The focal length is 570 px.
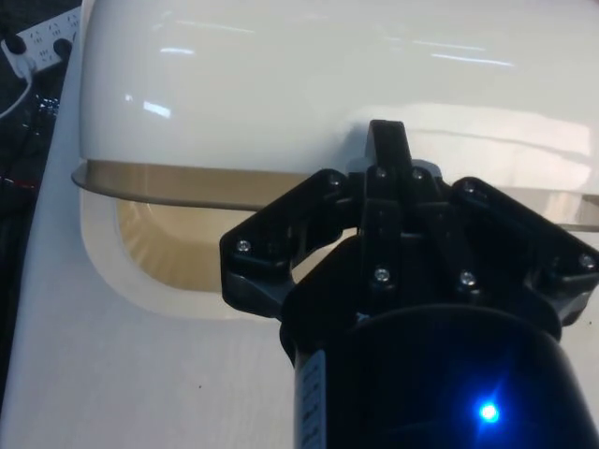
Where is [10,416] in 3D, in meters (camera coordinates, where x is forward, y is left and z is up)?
(0.560, 0.283, -0.178)

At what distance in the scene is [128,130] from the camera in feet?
0.836

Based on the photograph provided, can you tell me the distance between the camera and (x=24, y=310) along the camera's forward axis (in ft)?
1.791

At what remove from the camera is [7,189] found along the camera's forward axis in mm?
1269

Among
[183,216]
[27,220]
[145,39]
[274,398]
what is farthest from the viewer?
[27,220]

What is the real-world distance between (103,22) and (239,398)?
0.418 metres

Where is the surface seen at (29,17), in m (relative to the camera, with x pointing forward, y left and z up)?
(1.214, 0.575, 0.460)

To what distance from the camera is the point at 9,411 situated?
1.834 feet

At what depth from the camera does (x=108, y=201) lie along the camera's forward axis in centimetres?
38.4

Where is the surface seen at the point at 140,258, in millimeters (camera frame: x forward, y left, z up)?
(407, 114, -17)

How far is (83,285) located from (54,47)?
0.859 metres

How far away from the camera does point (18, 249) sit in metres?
1.185

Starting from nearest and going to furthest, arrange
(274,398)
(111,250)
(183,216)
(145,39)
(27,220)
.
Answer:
(145,39) < (111,250) < (183,216) < (274,398) < (27,220)

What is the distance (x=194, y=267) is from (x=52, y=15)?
1000 mm

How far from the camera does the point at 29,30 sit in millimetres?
1197

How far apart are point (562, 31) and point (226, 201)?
173 millimetres

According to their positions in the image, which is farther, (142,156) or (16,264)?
(16,264)

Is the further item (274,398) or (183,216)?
(274,398)

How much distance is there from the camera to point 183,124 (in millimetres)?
254

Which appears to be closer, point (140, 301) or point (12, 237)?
point (140, 301)

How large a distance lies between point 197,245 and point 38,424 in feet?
0.788

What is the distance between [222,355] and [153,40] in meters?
0.381

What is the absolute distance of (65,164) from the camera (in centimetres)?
51.8
